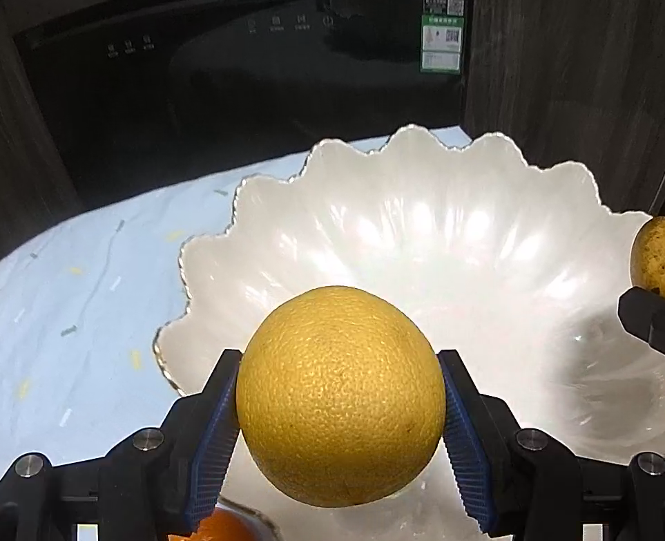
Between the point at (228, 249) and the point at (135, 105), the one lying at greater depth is the point at (135, 105).
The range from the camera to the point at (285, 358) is 9.2 cm.
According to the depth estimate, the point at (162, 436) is 7.4 cm from the camera.
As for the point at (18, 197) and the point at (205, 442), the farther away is the point at (18, 197).
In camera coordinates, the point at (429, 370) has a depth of 9.5 cm.
